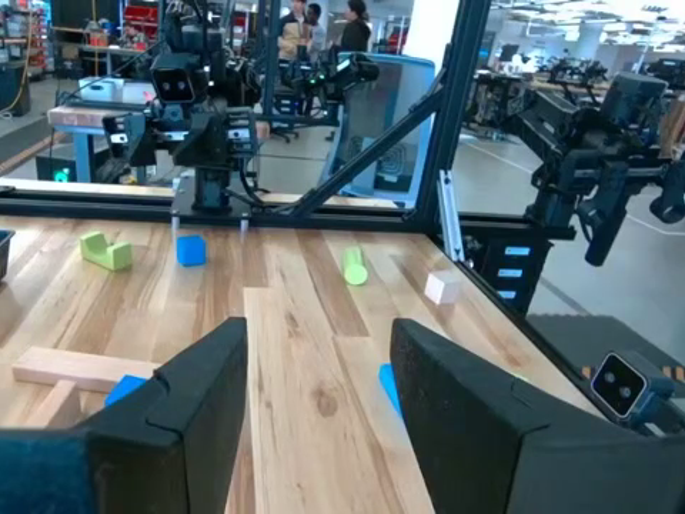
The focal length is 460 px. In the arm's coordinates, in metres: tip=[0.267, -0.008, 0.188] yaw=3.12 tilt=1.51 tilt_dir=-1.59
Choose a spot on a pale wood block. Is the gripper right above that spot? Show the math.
Pale wood block: pixel (46, 364)
Where the gripper would land: below the picture
Offset right in the picture ~ -0.200 m
Offset up in the picture ~ 0.227 m
Picture right, in the arm's axes = (cos(yaw), sin(yaw)) = (cos(3.12), sin(3.12)) = (-1.000, 0.022)
Picture up, in the arm's axes = (-sin(yaw), cos(yaw)) = (-0.022, -1.000)
Move = offset right * picture right + offset up * picture up = -0.200 * (-1.000, 0.022) + 0.227 * (-0.022, -1.000) = (0.195, -0.231) m
Target = tip + move = (0.267, -0.008) + (0.195, -0.231) = (0.462, -0.239) m
Length of the move = sqrt(0.195**2 + (-0.231)**2) = 0.302 m
Lined up (within 0.02 m)? 0.302 >= 0.02, so no
